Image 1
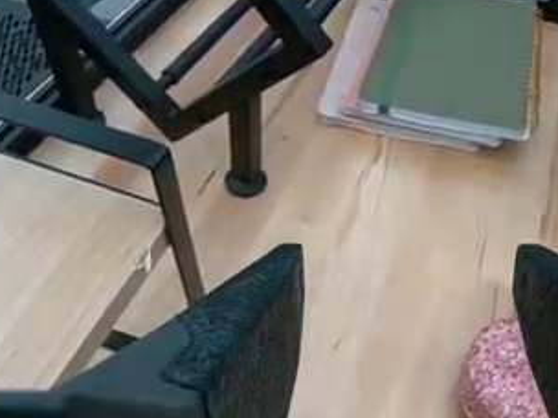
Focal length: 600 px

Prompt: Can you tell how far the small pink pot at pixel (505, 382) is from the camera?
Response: Approximately 0.287 m.

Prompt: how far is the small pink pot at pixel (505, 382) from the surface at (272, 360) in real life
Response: Approximately 0.241 m.

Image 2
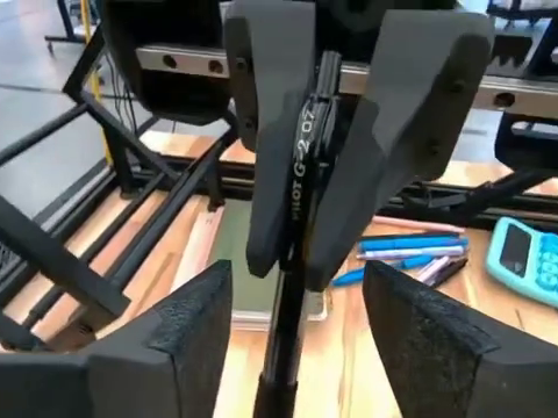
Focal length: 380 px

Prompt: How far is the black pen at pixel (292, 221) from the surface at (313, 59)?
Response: Approximately 0.052 m.

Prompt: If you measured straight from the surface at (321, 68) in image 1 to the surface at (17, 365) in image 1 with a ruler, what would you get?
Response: Approximately 0.373 m.

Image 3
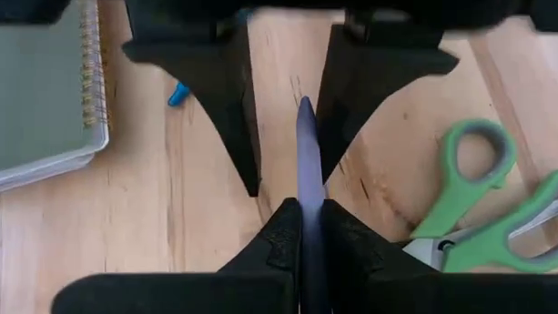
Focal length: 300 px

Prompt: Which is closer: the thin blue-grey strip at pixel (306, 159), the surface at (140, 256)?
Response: The thin blue-grey strip at pixel (306, 159).

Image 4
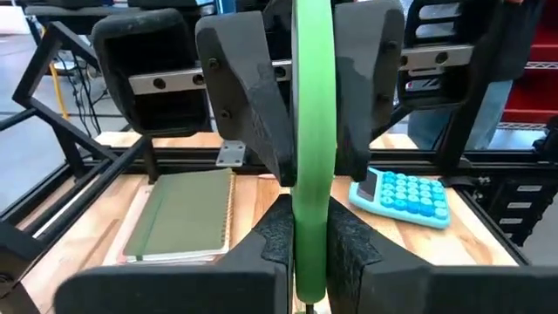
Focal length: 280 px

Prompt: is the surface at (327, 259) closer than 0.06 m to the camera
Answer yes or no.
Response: No.

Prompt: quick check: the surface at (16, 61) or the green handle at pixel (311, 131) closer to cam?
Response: The green handle at pixel (311, 131).

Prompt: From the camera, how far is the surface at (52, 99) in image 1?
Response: Approximately 0.456 m.

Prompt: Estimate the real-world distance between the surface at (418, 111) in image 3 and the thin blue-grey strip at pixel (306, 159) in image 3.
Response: Approximately 0.123 m.

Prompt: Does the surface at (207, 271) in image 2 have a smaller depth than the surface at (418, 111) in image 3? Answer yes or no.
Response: Yes.

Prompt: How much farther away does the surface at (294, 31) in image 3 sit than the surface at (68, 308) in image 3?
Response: Approximately 0.188 m.

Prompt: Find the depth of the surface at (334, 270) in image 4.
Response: Approximately 0.083 m.

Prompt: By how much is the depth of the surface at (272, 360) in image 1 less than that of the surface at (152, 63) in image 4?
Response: 0.062 m.

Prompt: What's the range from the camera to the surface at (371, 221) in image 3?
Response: Approximately 0.175 m.

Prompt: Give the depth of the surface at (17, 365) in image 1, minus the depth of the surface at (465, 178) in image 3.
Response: 0.025 m.

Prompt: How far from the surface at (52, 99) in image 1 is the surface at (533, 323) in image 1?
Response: Approximately 0.428 m.

